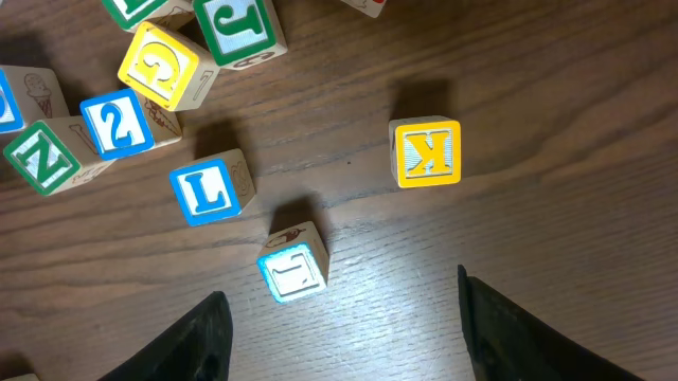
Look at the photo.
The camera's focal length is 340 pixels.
Would you be wrong to say the block at x=32, y=96 is in neither the centre nor the right of the picture?
1. no
2. yes
Answer: 1
After a horizontal flip of the picture, which one should I tell a viewer is the rightmost, the cube at x=425, y=137 or the block at x=32, y=96?
1. the cube
2. the block
Answer: 2
